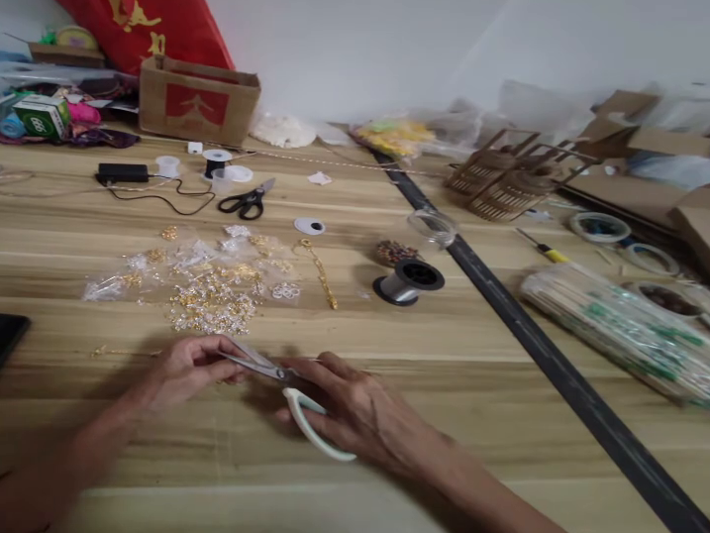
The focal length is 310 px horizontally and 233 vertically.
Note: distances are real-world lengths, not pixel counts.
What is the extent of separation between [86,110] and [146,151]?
0.21 meters

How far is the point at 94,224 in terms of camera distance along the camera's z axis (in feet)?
1.24

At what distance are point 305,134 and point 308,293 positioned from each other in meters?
0.65

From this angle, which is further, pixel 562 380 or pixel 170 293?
pixel 562 380

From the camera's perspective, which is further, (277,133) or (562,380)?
(277,133)

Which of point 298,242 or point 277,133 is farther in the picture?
point 277,133

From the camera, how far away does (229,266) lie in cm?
42.8

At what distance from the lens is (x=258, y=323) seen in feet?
1.29

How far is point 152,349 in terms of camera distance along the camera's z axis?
1.021 feet

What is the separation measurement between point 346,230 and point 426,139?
534mm

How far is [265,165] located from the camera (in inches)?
26.58

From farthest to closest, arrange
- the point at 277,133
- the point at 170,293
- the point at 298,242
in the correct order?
the point at 277,133 > the point at 298,242 > the point at 170,293

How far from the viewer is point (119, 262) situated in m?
0.36

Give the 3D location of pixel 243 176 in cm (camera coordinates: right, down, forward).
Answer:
(-22.0, -25.1, 60.3)

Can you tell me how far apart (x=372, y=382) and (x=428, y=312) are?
0.24m

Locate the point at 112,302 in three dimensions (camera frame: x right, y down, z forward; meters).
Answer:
(-0.295, 0.067, 0.322)

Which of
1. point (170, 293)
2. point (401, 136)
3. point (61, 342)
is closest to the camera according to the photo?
point (61, 342)

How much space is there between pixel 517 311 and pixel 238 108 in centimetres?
71.0

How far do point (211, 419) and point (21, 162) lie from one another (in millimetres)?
681

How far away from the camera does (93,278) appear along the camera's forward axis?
0.33 m

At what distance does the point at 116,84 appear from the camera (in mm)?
545

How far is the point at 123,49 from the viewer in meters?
0.52

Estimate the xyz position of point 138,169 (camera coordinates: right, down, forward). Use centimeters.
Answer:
(-38.2, -23.6, 45.7)
